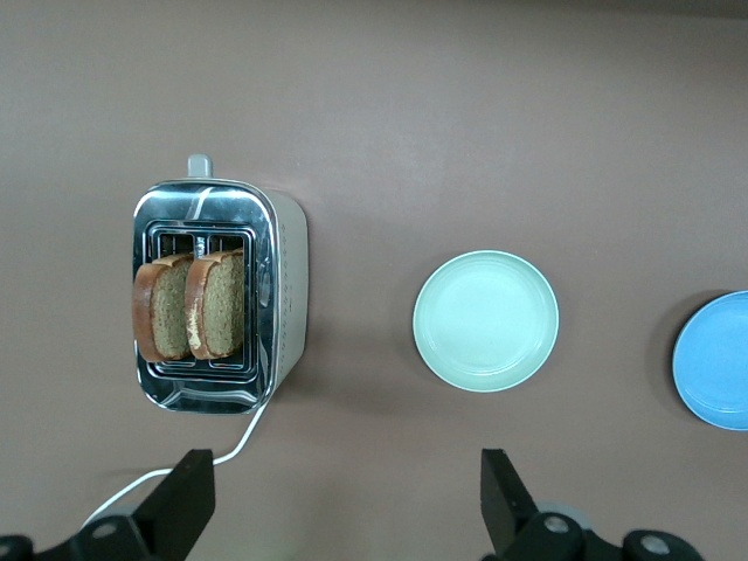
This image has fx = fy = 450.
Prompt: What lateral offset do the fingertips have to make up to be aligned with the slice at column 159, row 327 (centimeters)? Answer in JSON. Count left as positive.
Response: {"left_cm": 20.2}

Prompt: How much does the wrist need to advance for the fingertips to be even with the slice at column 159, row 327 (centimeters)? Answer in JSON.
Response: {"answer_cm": 27.3}

